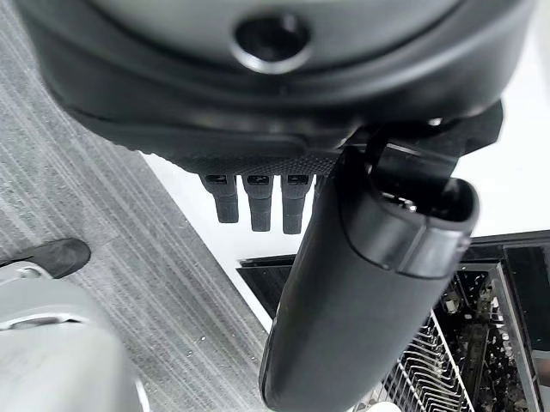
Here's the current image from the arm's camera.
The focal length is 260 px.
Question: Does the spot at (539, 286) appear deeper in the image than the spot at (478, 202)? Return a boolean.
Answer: True

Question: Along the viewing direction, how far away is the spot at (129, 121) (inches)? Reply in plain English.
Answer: It's roughly 2.4 inches from the lens.

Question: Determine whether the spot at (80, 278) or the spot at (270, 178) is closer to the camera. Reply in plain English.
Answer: It's the spot at (270, 178).

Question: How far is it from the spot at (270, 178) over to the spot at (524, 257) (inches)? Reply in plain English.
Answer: Somewhere around 12.5 inches.

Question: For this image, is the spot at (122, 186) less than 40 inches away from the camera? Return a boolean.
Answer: True

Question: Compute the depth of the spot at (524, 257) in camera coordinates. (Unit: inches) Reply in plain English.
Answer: The spot at (524, 257) sits about 10.9 inches away.

